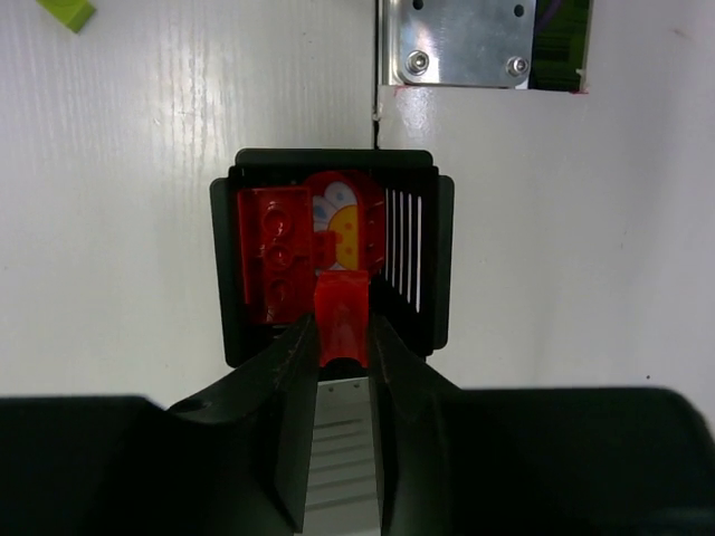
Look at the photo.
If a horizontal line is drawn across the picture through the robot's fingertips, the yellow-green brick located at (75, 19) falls above it.
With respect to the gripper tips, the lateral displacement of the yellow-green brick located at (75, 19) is 12.7 centimeters to the left.
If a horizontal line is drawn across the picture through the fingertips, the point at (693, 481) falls below it.
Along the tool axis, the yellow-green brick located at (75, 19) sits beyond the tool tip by 14.1 centimeters.
